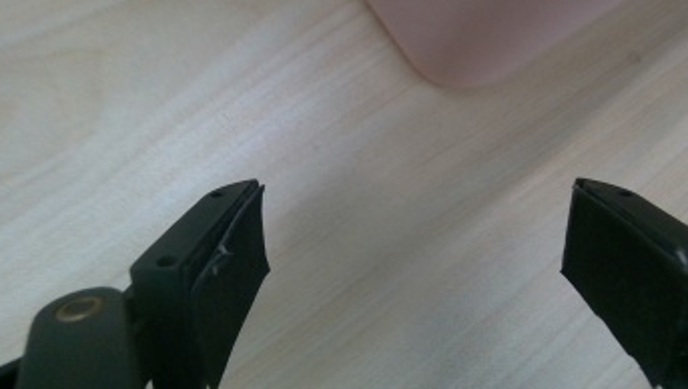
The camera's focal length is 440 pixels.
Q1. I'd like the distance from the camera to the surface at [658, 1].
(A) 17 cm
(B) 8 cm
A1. (A) 17 cm

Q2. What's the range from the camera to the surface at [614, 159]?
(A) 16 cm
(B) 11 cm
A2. (A) 16 cm

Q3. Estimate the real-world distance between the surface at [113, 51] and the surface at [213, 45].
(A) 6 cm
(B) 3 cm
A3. (B) 3 cm

